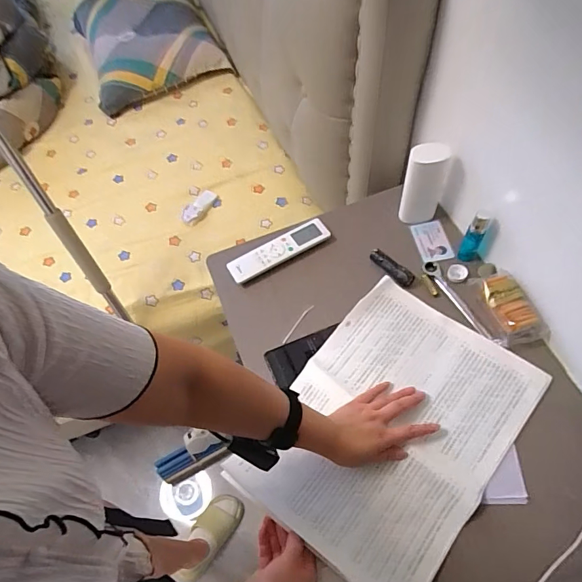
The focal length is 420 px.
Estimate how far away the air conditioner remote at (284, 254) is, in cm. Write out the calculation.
Edges: (231, 276), (325, 225)
Real size ≈ 19.9 cm
Size in the image = √((325 − 231)² + (276 − 225)²) = 107 px
Distance from the camera = focal length × real size ÷ size in the image = 420 × 19.9 ÷ 107 = 78.1 cm
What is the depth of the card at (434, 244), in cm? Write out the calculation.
Edges: (424, 222), (440, 261)
Real size ≈ 7.7 cm
Size in the image = √((440 − 424)² + (261 − 222)²) = 42 px
Distance from the camera = focal length × real size ÷ size in the image = 420 × 7.7 ÷ 42 = 77.0 cm
